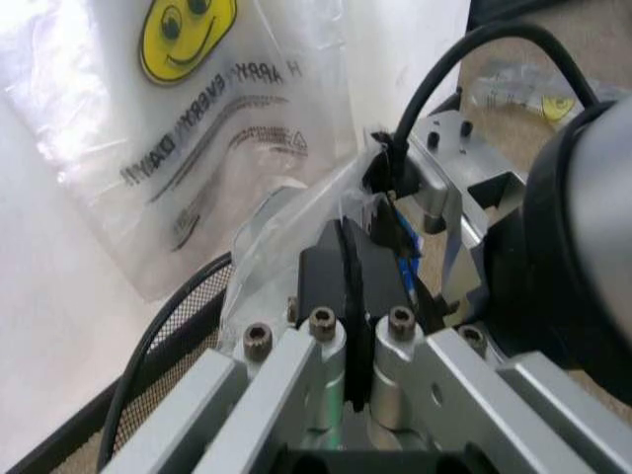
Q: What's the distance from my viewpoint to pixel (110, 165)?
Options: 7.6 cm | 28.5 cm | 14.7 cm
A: 28.5 cm
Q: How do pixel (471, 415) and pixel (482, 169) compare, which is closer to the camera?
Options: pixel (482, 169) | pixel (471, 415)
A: pixel (471, 415)
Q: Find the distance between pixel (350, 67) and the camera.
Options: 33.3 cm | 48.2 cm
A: 48.2 cm
